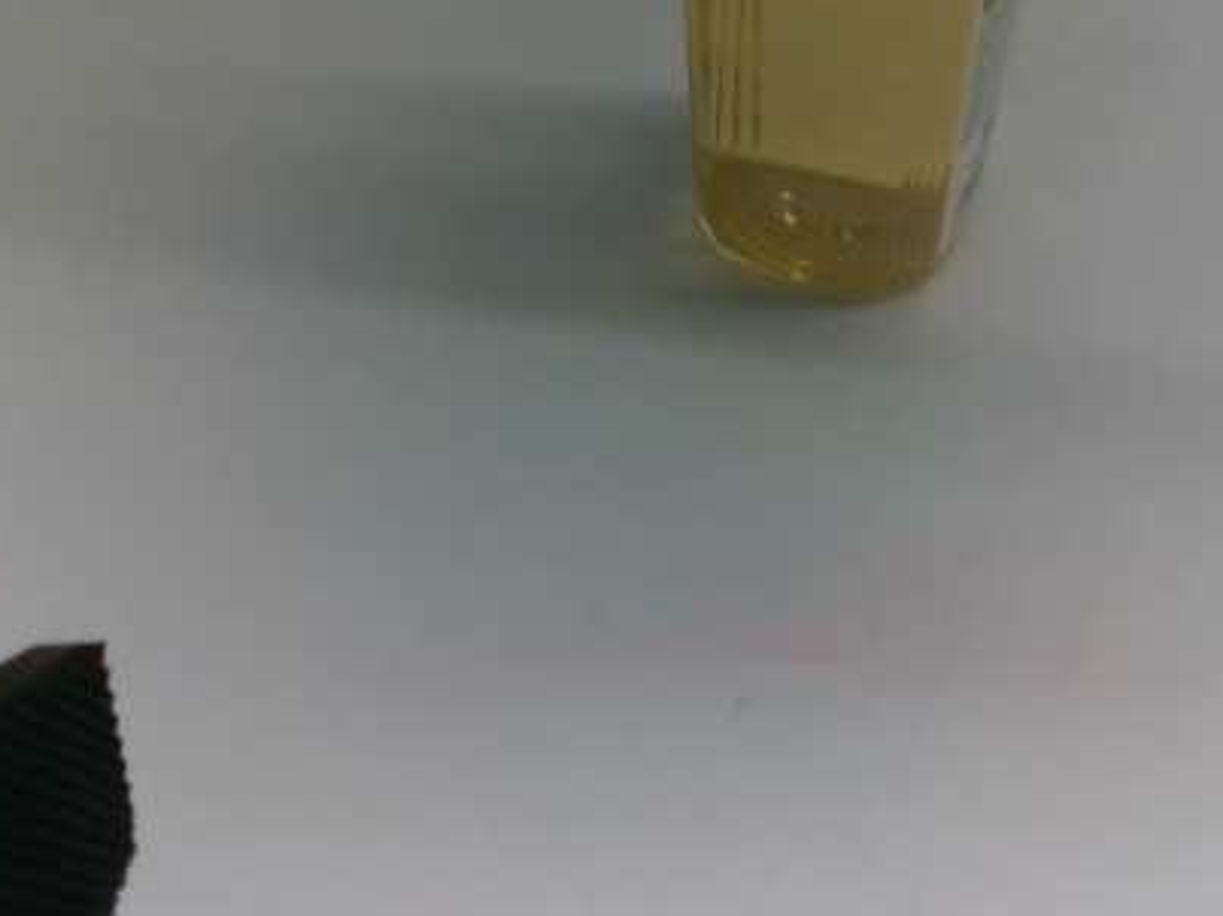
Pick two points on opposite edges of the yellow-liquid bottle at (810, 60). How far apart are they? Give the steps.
True span ≈ 6.0 cm
Edge pixels: (690, 60), (1002, 60)
Span in the image = 1002 − 690 = 312 px
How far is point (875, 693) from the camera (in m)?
0.251
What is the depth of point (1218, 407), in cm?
28.2
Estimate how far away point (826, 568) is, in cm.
26.7
